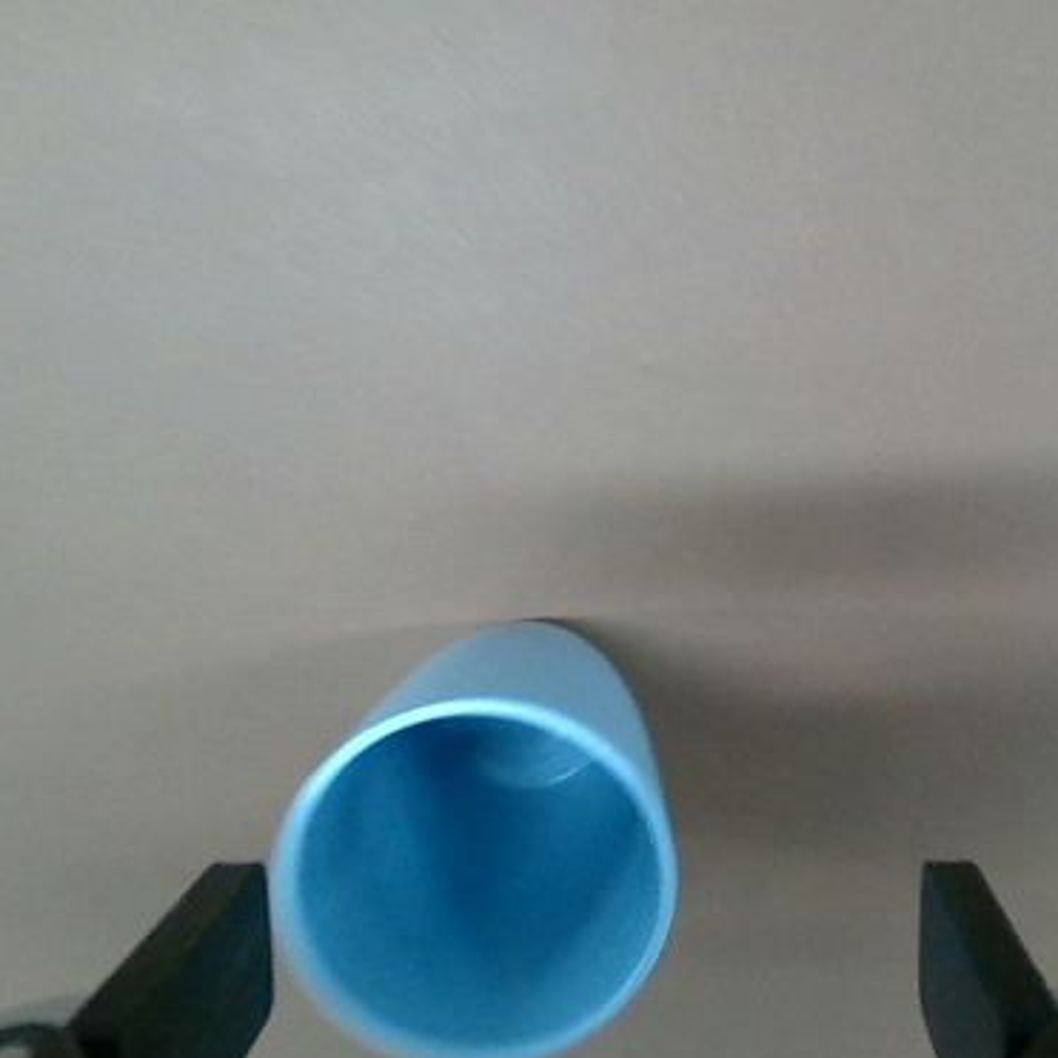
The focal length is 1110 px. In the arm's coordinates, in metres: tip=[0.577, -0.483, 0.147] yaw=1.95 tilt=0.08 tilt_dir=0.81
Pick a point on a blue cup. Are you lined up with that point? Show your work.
Blue cup: pixel (477, 856)
Spot straight below the gripper: (606, 737)
Error right in the image: about -0.035 m
Error up in the image: about -0.052 m
Image right, in the arm's axes = (cos(yaw), sin(yaw)) = (cos(1.95), sin(1.95)) = (-0.370, 0.929)
Image up, in the arm's axes = (-sin(yaw), cos(yaw)) = (-0.929, -0.370)
Move = error right * image right + error up * image up = -0.035 * (-0.370, 0.929) + (-0.052) * (-0.929, -0.370) = (0.061, -0.013) m
Target = tip + move = (0.577, -0.483) + (0.061, -0.013) = (0.638, -0.496) m
Length of the move = sqrt(0.061^2 + (-0.013)^2) = 0.062 m
Lined up (within 0.02 m)? 0.062 >= 0.02, so no
